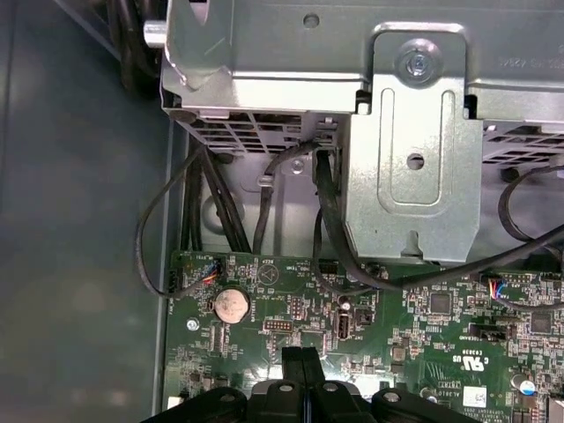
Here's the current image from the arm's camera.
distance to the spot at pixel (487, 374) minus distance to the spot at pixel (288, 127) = 0.044 m
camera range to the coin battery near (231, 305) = 0.205 m
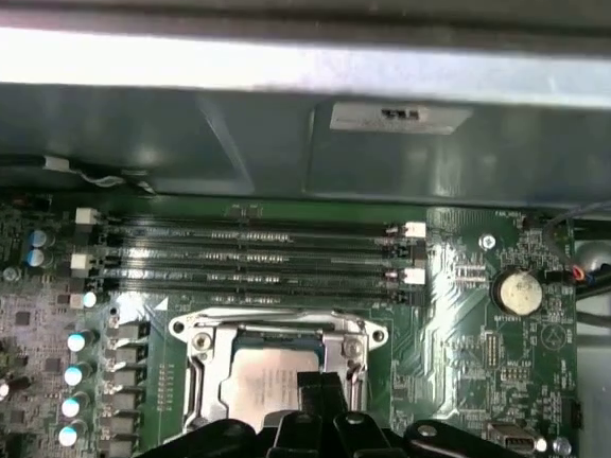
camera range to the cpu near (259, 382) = 0.189 m
